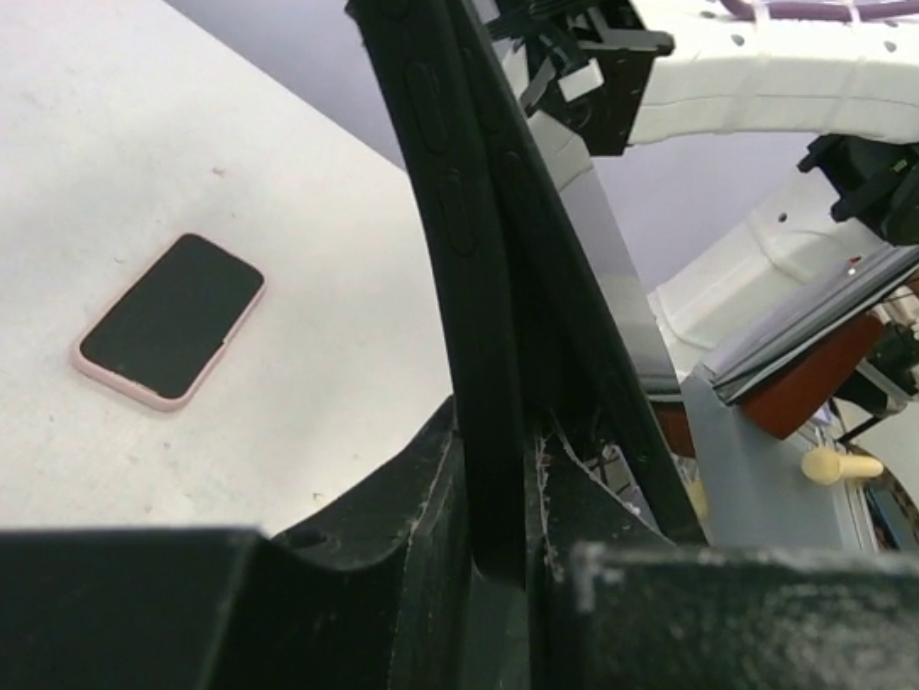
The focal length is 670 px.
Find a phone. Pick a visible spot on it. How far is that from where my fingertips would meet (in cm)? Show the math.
Where the fingertips would meet: at (501, 415), depth ≈ 14.9 cm
Phone: at (163, 334), depth ≈ 45.2 cm
Forward = object depth - fingertip depth = 45.2 - 14.9 = 30.3 cm
Right of the fingertips ≈ -24.1 cm
Down from the fingertips ≈ -1.9 cm
Distance = √(forward² + right² + down²) = √(30.3² + (-24.1)² + (-1.9)²) = 38.8 cm
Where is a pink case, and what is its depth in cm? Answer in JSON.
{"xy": [167, 406], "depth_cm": 43.0}
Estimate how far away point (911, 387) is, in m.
1.47
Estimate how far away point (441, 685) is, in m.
0.09
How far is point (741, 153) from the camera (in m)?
0.76
